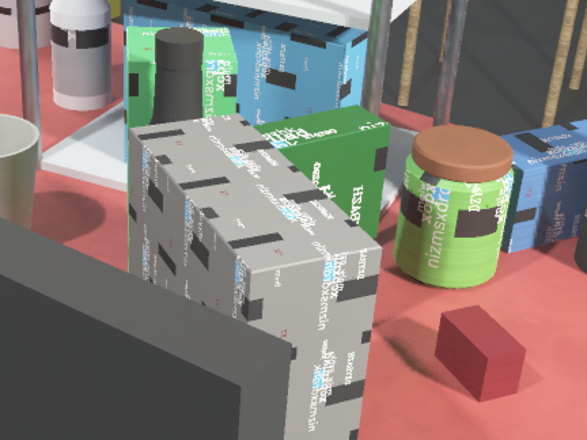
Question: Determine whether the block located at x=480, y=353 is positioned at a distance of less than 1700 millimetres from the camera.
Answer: Yes

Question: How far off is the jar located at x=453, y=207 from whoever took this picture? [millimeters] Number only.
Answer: 836

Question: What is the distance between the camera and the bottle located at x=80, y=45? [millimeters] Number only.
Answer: 1102

